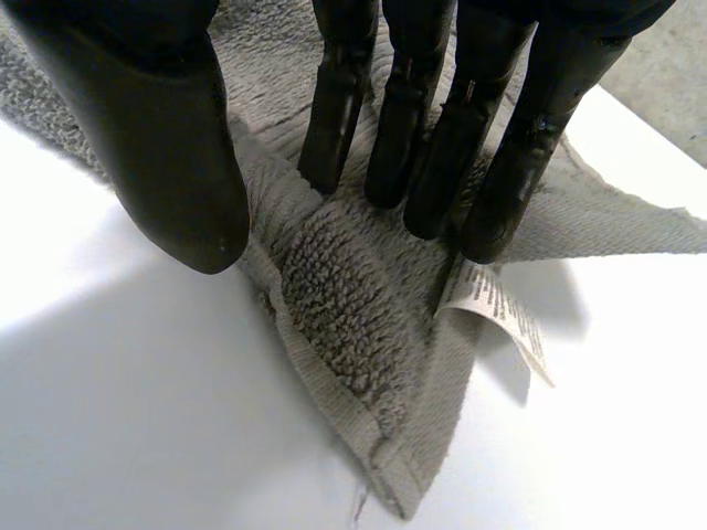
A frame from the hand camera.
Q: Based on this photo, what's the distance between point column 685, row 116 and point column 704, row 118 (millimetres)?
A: 18 millimetres
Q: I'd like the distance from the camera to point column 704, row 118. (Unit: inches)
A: 20.2 inches
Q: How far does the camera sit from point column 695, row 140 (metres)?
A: 0.526 metres
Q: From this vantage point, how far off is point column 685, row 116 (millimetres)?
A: 523 millimetres
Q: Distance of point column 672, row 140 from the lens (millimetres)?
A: 537 millimetres
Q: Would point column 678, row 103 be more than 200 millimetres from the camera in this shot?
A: yes
